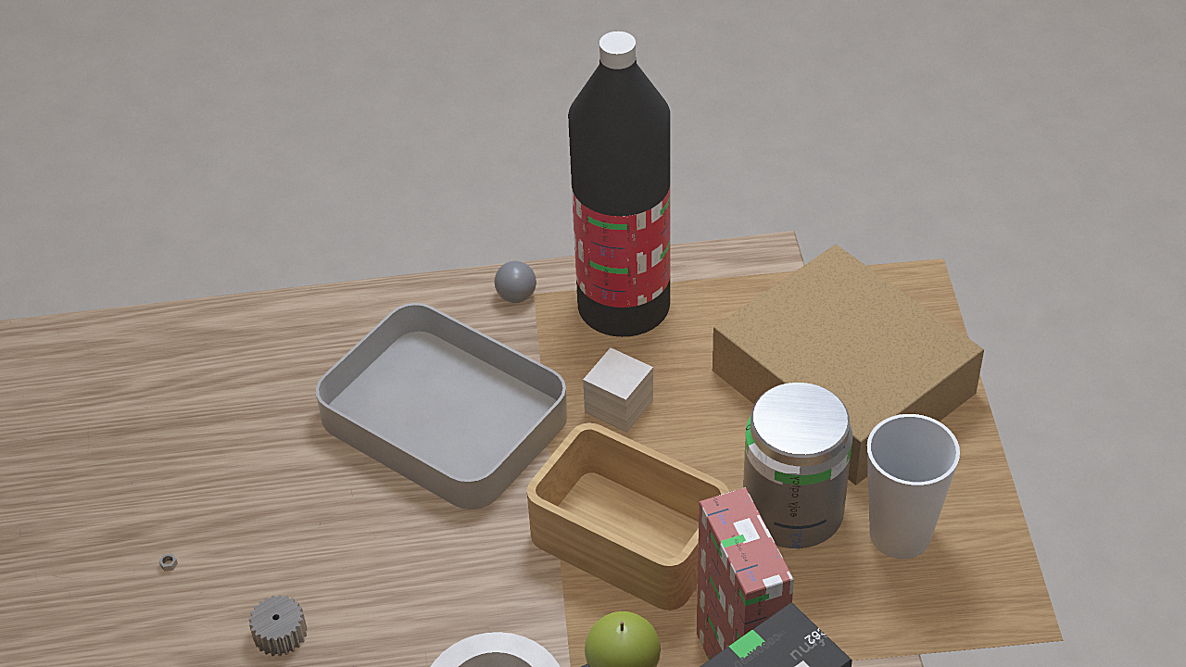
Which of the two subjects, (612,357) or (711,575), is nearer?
(711,575)

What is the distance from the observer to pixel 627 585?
1.543m

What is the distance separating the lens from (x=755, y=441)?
1.508 metres

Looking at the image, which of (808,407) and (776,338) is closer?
(808,407)

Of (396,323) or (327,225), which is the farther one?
(327,225)

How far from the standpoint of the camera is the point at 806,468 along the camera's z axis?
1496mm

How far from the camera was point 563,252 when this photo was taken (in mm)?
2848

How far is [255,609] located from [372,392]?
26.1cm

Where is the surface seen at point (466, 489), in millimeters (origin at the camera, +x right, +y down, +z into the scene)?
(-108, 133, 1594)

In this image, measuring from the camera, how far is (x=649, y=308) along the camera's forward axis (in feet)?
5.672

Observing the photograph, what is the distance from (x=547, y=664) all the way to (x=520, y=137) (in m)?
1.660

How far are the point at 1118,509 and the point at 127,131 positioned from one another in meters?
1.672

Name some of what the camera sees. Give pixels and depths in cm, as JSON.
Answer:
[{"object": "ball", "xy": [515, 282], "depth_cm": 175.2}, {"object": "gear", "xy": [278, 625], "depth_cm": 151.0}]

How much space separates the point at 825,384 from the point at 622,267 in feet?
0.694

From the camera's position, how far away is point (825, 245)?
284.1cm

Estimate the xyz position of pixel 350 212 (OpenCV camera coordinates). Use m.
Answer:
(-0.378, -0.189, 2.922)

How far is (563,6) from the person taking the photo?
326.3 cm

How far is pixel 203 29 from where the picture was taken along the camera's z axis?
3.249 metres
